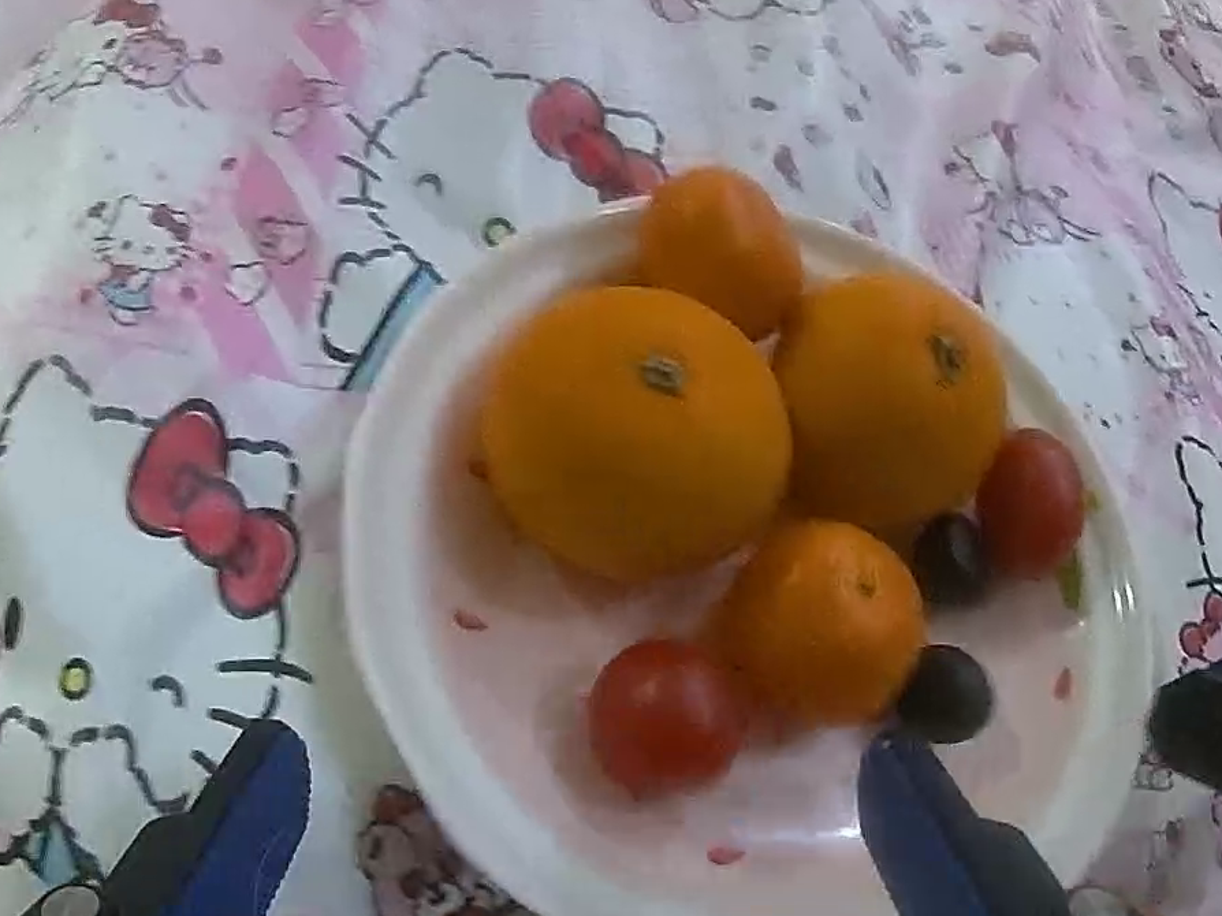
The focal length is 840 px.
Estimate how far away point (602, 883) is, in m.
0.141
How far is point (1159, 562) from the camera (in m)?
0.210
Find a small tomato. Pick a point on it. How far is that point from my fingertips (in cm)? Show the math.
Where the fingertips would meet: pixel (579, 733), depth ≈ 13.1 cm
Small tomato: pixel (664, 712), depth ≈ 15.6 cm
Ahead = object depth - fingertip depth = 15.6 - 13.1 = 2.5 cm
Right of the fingertips ≈ 1.6 cm
Down from the fingertips ≈ 0.3 cm
Straight-line distance = √(ahead² + right² + down²) = √(2.5² + 1.6² + 0.3²) = 3.0 cm
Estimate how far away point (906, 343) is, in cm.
17.2
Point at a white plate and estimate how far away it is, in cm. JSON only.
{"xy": [439, 771], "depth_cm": 13.9}
